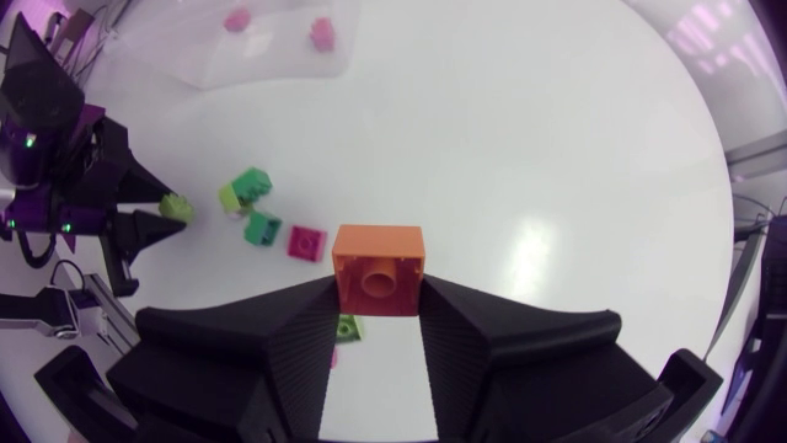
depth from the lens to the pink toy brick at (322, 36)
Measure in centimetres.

21.5

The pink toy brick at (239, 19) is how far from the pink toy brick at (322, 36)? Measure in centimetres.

7.9

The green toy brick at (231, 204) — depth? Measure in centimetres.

26.0

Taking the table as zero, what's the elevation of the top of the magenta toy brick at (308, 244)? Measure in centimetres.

2.2

